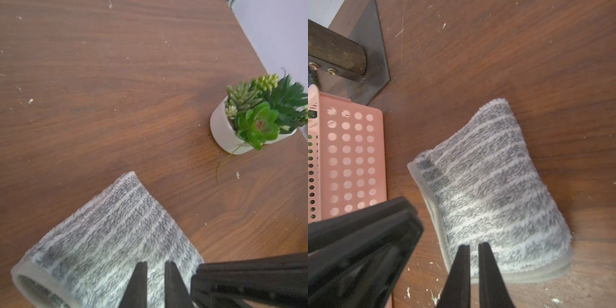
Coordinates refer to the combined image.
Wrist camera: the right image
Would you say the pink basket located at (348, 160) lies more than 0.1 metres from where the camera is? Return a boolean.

true

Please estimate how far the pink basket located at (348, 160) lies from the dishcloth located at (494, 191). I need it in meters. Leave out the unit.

0.206

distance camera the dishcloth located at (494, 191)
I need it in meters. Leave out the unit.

0.130

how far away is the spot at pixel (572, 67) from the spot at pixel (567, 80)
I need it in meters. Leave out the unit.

0.009

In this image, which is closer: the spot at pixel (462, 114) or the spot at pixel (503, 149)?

spot at pixel (503, 149)

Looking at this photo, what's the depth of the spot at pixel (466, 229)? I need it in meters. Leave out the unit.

0.150

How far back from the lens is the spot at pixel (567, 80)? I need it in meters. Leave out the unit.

0.126

